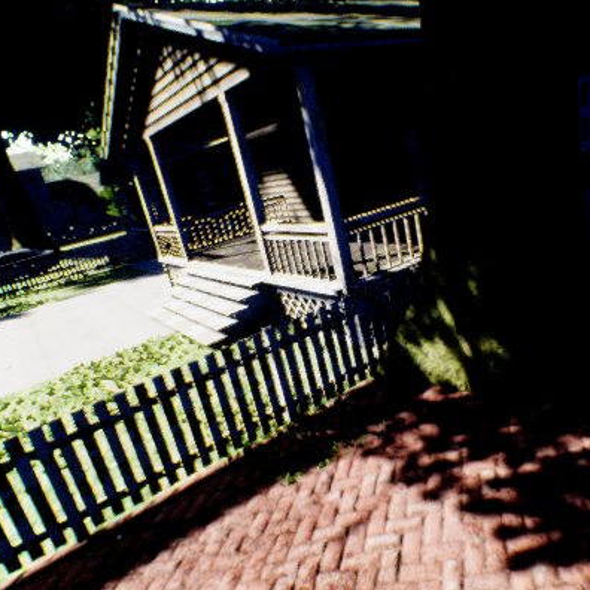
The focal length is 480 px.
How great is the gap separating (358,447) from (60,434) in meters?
2.95

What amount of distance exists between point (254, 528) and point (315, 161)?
4.92 metres

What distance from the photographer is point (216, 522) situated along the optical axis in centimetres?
462

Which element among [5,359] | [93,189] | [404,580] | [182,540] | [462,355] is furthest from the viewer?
[93,189]

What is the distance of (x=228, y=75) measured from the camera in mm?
8355

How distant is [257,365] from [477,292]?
4.28m

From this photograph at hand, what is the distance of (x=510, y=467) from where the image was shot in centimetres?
425

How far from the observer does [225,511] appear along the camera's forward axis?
4.73 m

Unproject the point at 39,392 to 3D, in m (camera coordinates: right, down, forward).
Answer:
(-4.77, 1.87, 9.50)

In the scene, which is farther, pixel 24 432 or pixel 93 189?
pixel 93 189

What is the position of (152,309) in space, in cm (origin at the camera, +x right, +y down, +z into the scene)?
(-398, 44, 1410)

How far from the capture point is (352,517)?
4183mm

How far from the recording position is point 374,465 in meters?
4.80

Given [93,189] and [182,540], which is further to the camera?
[93,189]

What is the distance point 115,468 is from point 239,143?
5816 mm

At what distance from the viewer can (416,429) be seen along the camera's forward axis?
5197 millimetres

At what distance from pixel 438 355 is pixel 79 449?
198 inches

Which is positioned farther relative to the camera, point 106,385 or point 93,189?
point 93,189

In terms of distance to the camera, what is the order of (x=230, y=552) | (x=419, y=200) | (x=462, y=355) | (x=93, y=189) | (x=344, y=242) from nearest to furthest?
(x=230, y=552), (x=462, y=355), (x=344, y=242), (x=419, y=200), (x=93, y=189)

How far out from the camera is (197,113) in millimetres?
10679

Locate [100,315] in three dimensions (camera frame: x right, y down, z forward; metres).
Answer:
(-5.74, 0.64, 14.95)

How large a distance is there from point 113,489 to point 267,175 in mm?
15212

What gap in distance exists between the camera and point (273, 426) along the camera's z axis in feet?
19.7
